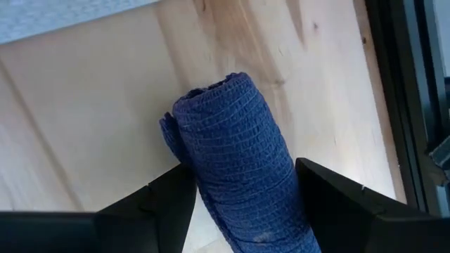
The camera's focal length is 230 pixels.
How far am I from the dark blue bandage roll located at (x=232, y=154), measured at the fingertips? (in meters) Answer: 0.029 meters
